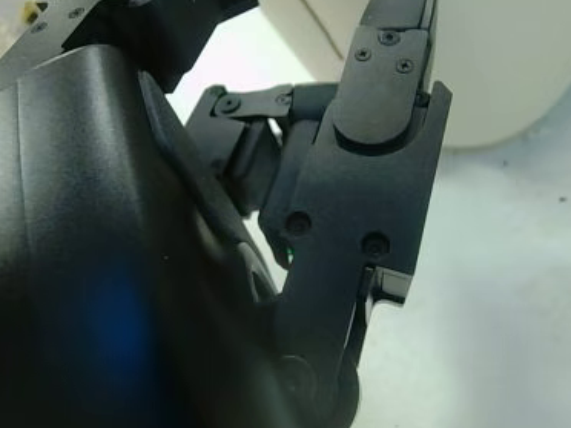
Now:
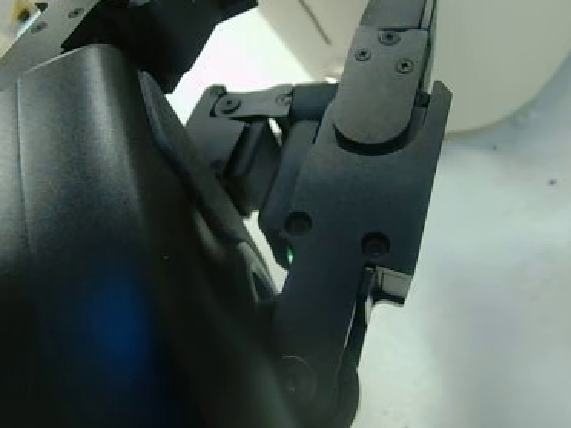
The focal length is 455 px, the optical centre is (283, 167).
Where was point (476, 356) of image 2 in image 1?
[487, 371]
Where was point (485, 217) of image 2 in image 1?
[496, 232]
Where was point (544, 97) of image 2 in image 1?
[554, 113]
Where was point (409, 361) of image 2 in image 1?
[420, 374]
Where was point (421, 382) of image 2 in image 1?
[432, 396]
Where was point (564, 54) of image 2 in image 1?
out of view
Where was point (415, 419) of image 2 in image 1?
out of view
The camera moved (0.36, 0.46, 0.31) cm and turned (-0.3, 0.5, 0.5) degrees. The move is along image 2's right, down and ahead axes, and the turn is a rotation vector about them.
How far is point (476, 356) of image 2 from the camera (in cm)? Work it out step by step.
In image 1: (487, 371)
Lens distortion: small
With the camera's turn undone = (487, 371) rotated by (0.3, -0.5, -0.5) degrees = (484, 366)
Shift in y = 366 − 356 = 10 px
Pixels from centre = 366 − 167 = 199 px
Depth = (focal length × move down − pixels from centre × move ahead) / shift = (455 × 0.46 − 199 × 0.31) / 10 = (209.3 − 61.69) / 10 = 147.61 / 10 = 14.8 cm
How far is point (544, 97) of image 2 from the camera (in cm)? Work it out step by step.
In image 1: (554, 113)
Lens distortion: small
With the camera's turn undone = (554, 113) rotated by (0.3, -0.5, -0.5) degrees = (548, 109)
Shift in y = 109 − 97 = 12 px
Pixels from centre = 109 − 167 = -58 px
Depth = (focal length × move down − pixels from centre × move ahead) / shift = (455 × 0.46 − (-58) × 0.31) / 12 = (209.3 − (-17.98)) / 12 = 227.28 / 12 = 18.9 cm
